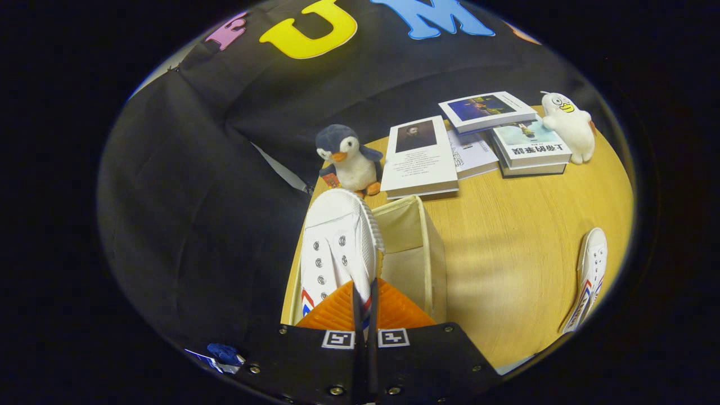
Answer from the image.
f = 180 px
Q1. Roughly how far is the table at (517, 247) from the open box at (418, 253) in the actual scene?
[1] 19.7cm
[2] 9.6cm
A1. [1]

Q2. Please tell me the depth of the table at (517, 247) as seen from the camera.
[1] 10.9cm
[2] 24.0cm
A2. [2]

Q3. If I'm looking through this camera, how far away is the open box at (418, 253)?
[1] 21.0cm
[2] 34.0cm
A3. [2]

Q4. Let me check the distance from the point at (453, 299) to the point at (230, 153).
[1] 103.2cm
[2] 193.2cm
A4. [1]

Q5. Am I right that the point at (368, 127) is closer to the camera than the point at (490, 269), or not?
[1] Yes
[2] No
A5. [2]

Q6. Relative to the point at (506, 249), how far back does the point at (395, 130) sit?
[1] 41.9cm
[2] 26.8cm
[3] 17.2cm
A6. [2]

Q7. Tell me the distance from the camera to the point at (453, 299).
[1] 26.4cm
[2] 126.0cm
[3] 12.1cm
[4] 57.7cm
A7. [1]

Q8. Would you say the point at (230, 153) or the point at (296, 180) is farther from the camera?
[1] the point at (230, 153)
[2] the point at (296, 180)
A8. [2]

